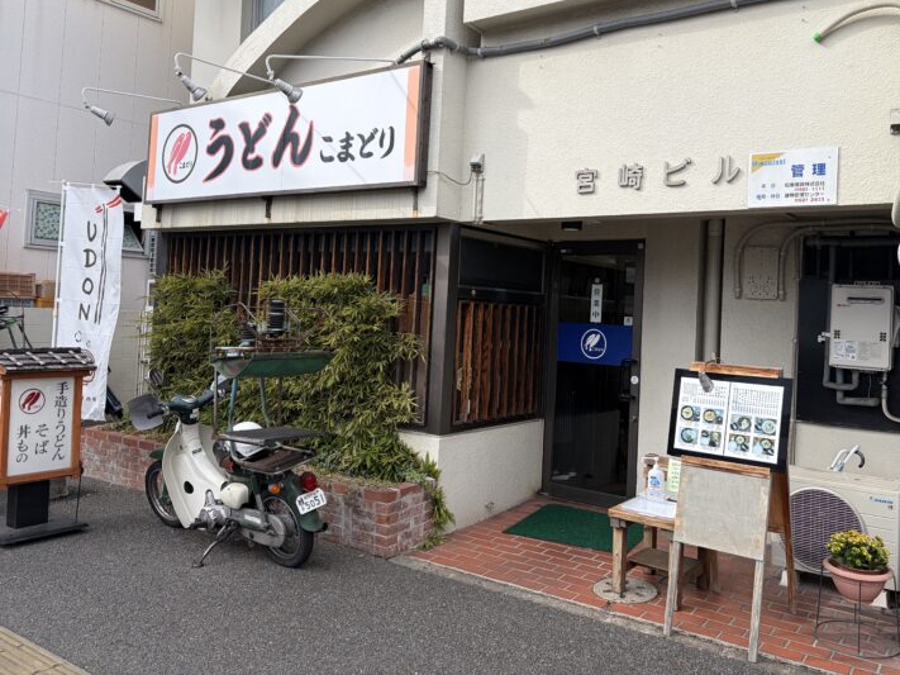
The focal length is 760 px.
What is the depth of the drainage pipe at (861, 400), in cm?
473.4
